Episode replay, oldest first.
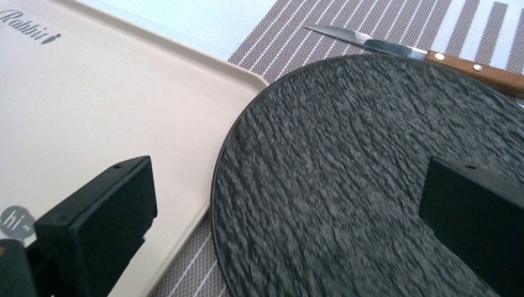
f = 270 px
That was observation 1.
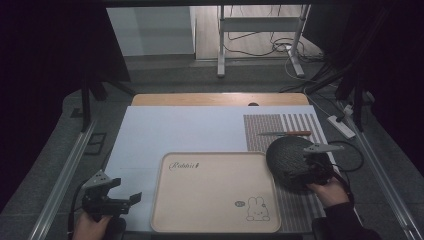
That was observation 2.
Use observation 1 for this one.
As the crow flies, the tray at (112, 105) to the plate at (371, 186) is 21 centimetres.
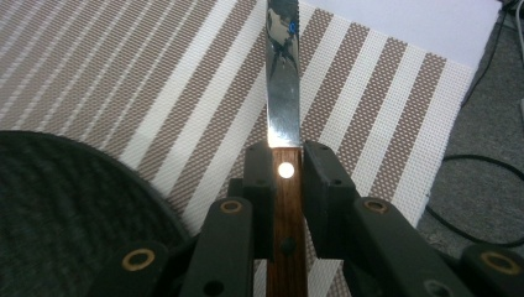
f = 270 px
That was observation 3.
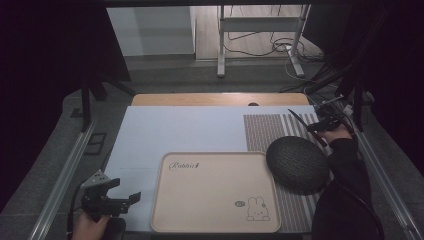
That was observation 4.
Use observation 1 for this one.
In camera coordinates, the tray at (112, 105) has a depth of 23 centimetres.
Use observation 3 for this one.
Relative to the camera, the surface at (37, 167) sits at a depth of 12 centimetres.
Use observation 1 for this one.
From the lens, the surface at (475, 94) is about 18 centimetres away.
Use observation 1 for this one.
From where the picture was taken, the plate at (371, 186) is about 16 centimetres away.
